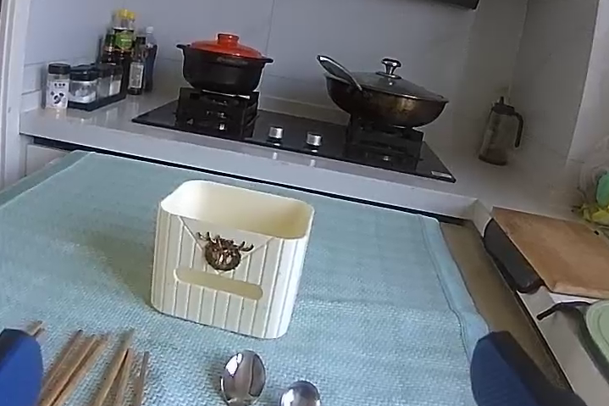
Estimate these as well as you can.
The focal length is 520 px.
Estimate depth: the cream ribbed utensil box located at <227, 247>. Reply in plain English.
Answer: I'd say 0.53 m.
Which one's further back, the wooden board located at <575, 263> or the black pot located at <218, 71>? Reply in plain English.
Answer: Looks like the black pot.
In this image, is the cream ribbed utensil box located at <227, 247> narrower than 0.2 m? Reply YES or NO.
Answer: YES
